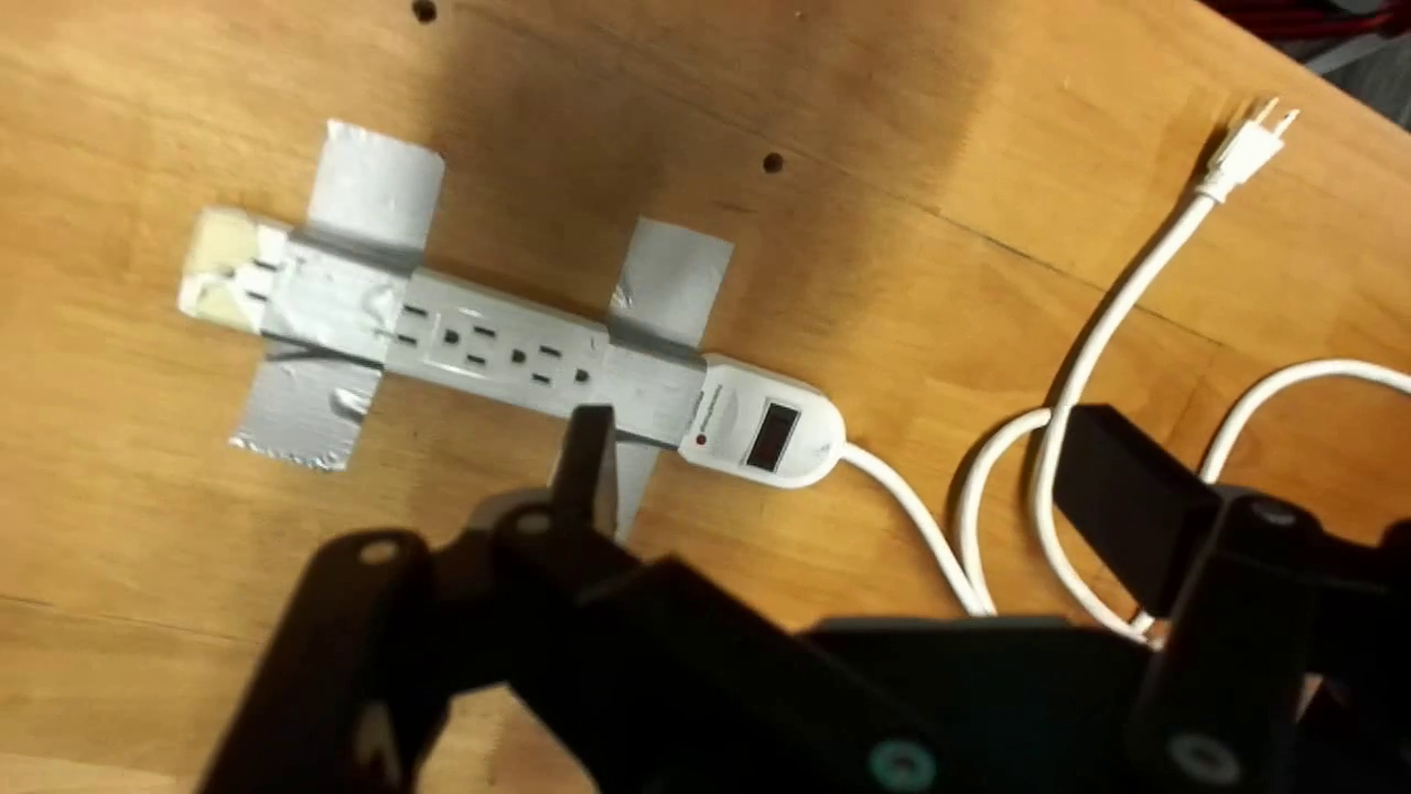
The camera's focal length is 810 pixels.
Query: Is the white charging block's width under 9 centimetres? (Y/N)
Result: Y
